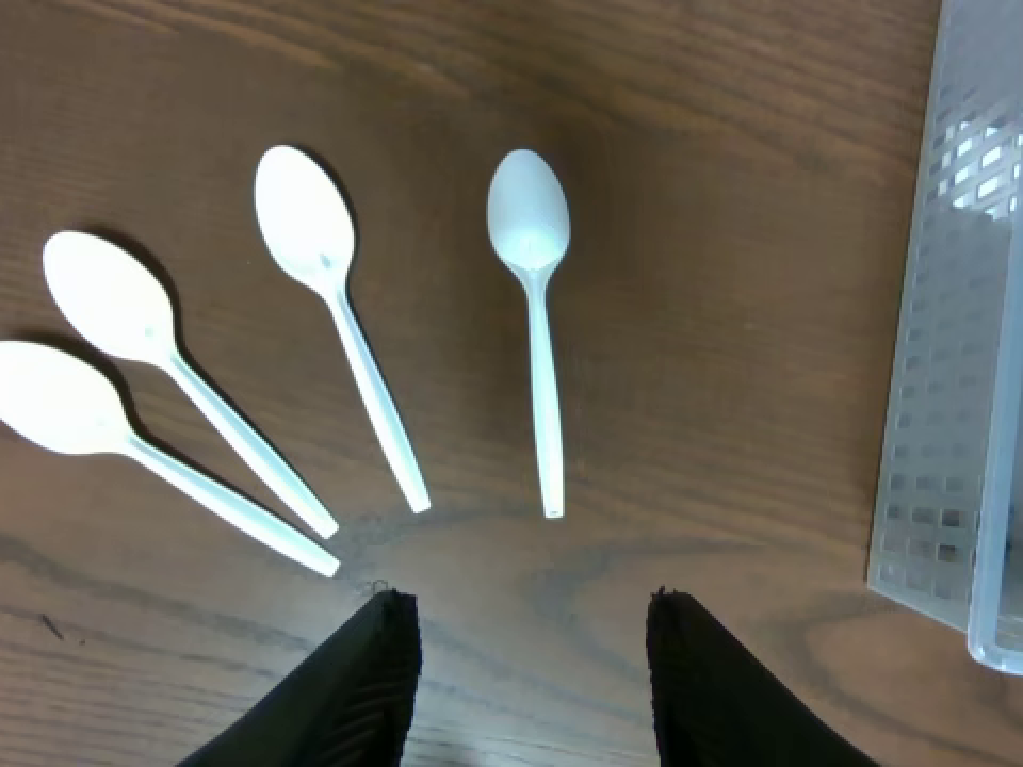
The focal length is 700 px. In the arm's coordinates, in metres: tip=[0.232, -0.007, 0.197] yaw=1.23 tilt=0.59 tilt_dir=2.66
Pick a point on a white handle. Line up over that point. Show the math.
White handle: pixel (252, 518)
Going straight down, the gripper lands at: (475, 523)
Error right in the image ~ -0.095 m
Error up in the image ~ 0.001 m
Image right, in the arm's axes = (cos(yaw), sin(yaw)) = (cos(1.23), sin(1.23)) = (0.334, 0.942)
Image up, in the arm's axes = (-sin(yaw), cos(yaw)) = (-0.942, 0.334)
Move = error right * image right + error up * image up = -0.095 * (0.334, 0.942) + 0.001 * (-0.942, 0.334) = (-0.033, -0.089) m
Target = tip + move = (0.232, -0.007) + (-0.033, -0.089) = (0.199, -0.096) m
Distance to move = sqrt((-0.033)**2 + (-0.089)**2) = 0.095 m
Already lined up (within 0.02 m)? 0.095 >= 0.02, so no
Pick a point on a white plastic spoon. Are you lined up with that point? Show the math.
White plastic spoon: pixel (109, 295)
Going straight down, the gripper lands at: (475, 523)
Error right in the image ~ -0.159 m
Error up in the image ~ 0.095 m
Image right, in the arm's axes = (cos(yaw), sin(yaw)) = (cos(1.23), sin(1.23)) = (0.334, 0.942)
Image up, in the arm's axes = (-sin(yaw), cos(yaw)) = (-0.942, 0.334)
Move = error right * image right + error up * image up = -0.159 * (0.334, 0.942) + 0.095 * (-0.942, 0.334) = (-0.143, -0.118) m
Target = tip + move = (0.232, -0.007) + (-0.143, -0.118) = (0.089, -0.125) m
Distance to move = sqrt((-0.143)**2 + (-0.118)**2) = 0.185 m
Lined up (within 0.02 m)? 0.185 >= 0.02, so no
